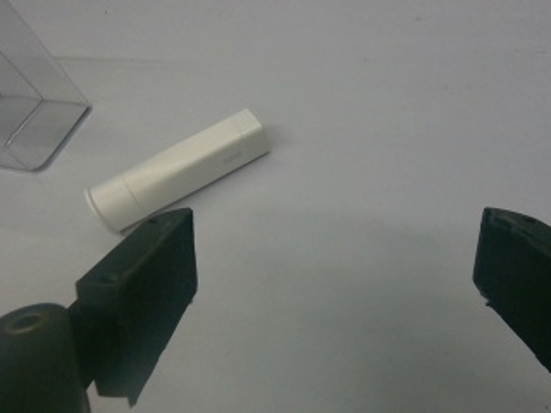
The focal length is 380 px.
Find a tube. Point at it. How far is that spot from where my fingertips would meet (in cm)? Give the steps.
Where the fingertips would meet: pixel (329, 234), depth ≈ 11.2 cm
Tube: pixel (176, 169), depth ≈ 17.5 cm
Forward = object depth - fingertip depth = 17.5 - 11.2 = 6.3 cm
Right of the fingertips ≈ -6.7 cm
Down from the fingertips ≈ -2.6 cm
Total distance = √(forward² + right² + down²) = √(6.3² + (-6.7)² + (-2.6)²) = 9.6 cm
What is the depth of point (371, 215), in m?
0.17
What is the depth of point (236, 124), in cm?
18.4
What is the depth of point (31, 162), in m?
0.22
